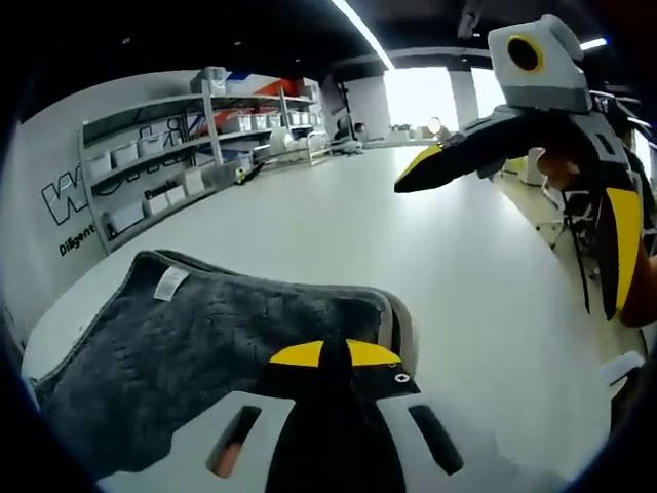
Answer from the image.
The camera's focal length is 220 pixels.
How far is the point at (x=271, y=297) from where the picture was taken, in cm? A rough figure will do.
The point at (x=271, y=297) sits about 16 centimetres away.
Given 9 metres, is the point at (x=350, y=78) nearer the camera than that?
yes
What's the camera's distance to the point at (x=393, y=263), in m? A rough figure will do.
Its depth is about 0.19 metres.
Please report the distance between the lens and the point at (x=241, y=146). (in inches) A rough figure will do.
Looks like 120 inches.
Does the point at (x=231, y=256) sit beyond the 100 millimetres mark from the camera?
yes
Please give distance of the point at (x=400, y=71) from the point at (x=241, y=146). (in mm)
Straight line: 4510 millimetres.
